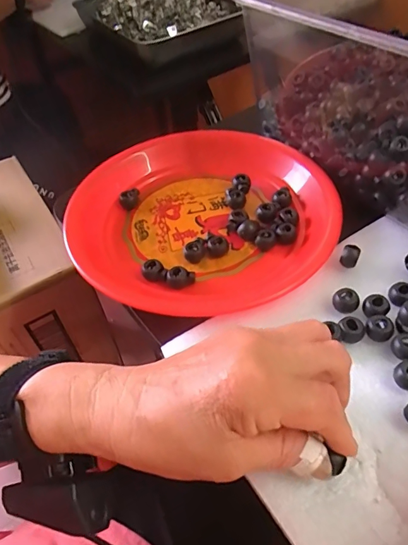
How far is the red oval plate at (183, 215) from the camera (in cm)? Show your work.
Edge pixels: (63, 220), (343, 220)
Real span: about 24.5 cm
Span in the image = 343 - 63 = 280 px
Focal length: about 430 px
Distance from the camera = focal length * real span / span in the image = 430 * 24.5 / 280 = 37.6 cm
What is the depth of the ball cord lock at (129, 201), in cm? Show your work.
Edge pixels: (129, 189), (129, 211)
Real span: about 2.1 cm
Span in the image = 211 - 189 = 22 px
Distance from the camera = focal length * real span / span in the image = 430 * 2.1 / 22 = 41.0 cm
